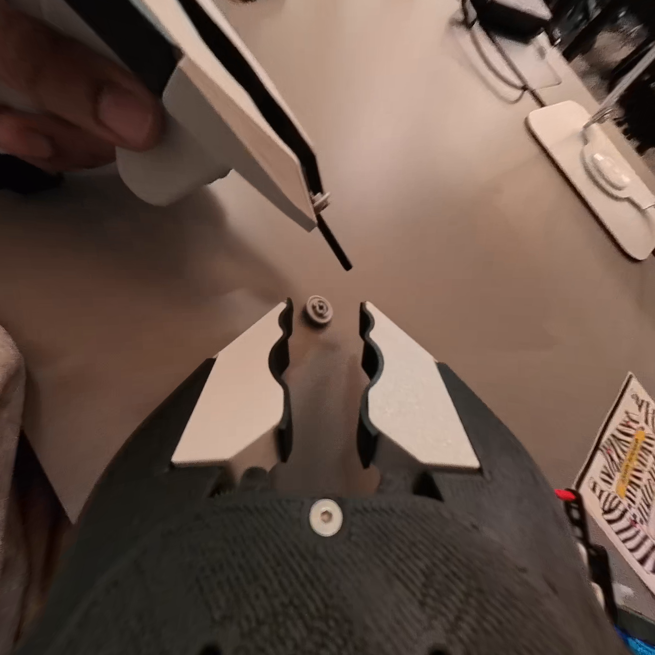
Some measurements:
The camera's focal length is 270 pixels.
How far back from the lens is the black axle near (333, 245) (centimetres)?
13.6
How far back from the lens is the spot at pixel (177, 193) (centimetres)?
11.1
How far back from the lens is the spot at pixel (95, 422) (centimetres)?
12.2
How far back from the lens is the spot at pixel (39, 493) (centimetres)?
11.1
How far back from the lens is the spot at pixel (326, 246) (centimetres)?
19.0
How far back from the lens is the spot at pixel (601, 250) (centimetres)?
31.0
